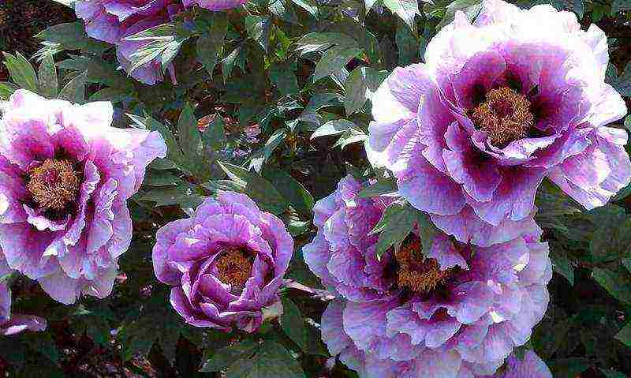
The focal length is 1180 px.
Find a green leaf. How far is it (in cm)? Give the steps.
Location: (256, 188)
Endpoints: (218, 162), (285, 210)
Size in pixels = sqrt((285 - 218)^2 + (210 - 162)^2) = 82 px
True size ≈ 6.6 cm
Depth = focal length * true size / size in pixels = 1180 * 6.6 / 82 = 95.0 cm
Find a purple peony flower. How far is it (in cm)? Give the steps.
Location: (224, 263)
Endpoints: (178, 312), (268, 214)
Size in pixels = sqrt((268 - 178)^2 + (312 - 214)^2) = 133 px
True size ≈ 9.9 cm
Depth = focal length * true size / size in pixels = 1180 * 9.9 / 133 = 87.8 cm
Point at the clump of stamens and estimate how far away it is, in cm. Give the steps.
Location: (504, 116)
Endpoints: (472, 117), (533, 116)
Size in pixels = sqrt((533 - 472)^2 + (117 - 116)^2) = 61 px
True size ≈ 4.3 cm
Depth = focal length * true size / size in pixels = 1180 * 4.3 / 61 = 83.2 cm
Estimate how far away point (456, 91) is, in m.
0.815
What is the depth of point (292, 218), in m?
0.966
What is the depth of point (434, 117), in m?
0.805
